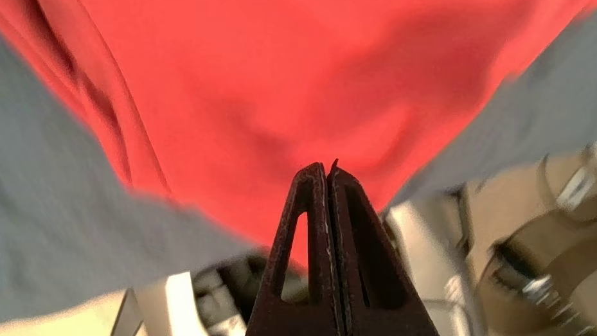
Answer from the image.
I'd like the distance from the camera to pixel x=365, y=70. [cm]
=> 19.0 cm from the camera.
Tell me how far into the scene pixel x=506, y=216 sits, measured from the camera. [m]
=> 1.034 m from the camera.
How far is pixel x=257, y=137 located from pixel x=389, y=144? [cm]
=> approx 6.9 cm
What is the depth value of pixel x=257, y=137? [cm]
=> Roughly 18.7 cm from the viewpoint.
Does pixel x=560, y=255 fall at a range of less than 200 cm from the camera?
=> Yes.
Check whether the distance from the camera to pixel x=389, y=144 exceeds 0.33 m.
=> No.
